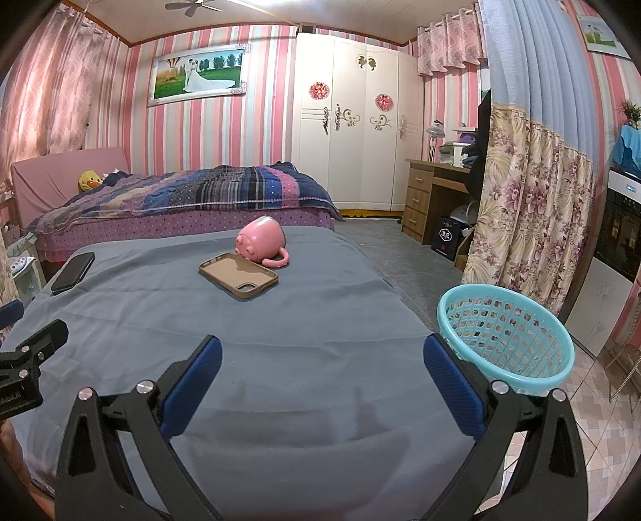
Question: Is it the tan phone case near (238, 276) or the grey cloth near (280, 340) that's closer to the camera?
Answer: the grey cloth

Question: Is it the pink mug near (260, 242) or the bed near (180, 200) that's closer to the camera?
Answer: the pink mug

Question: Is it the wooden desk near (428, 192) or the white wardrobe near (352, 120) that's closer to the camera?
Answer: the wooden desk

Question: Determine whether the pink mug near (260, 242) is wider than 20 cm.
Answer: nope

